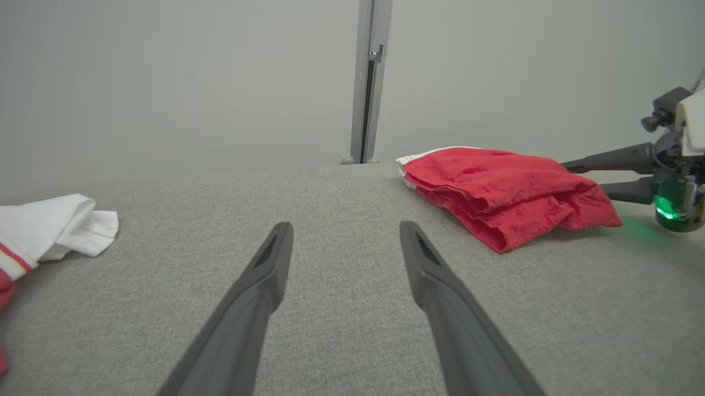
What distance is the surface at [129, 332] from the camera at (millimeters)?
158 mm

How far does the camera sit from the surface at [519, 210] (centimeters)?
23.6 cm

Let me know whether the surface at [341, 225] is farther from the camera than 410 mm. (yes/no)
no

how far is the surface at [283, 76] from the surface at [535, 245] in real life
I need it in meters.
0.573 m

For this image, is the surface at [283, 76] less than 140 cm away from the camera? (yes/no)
yes

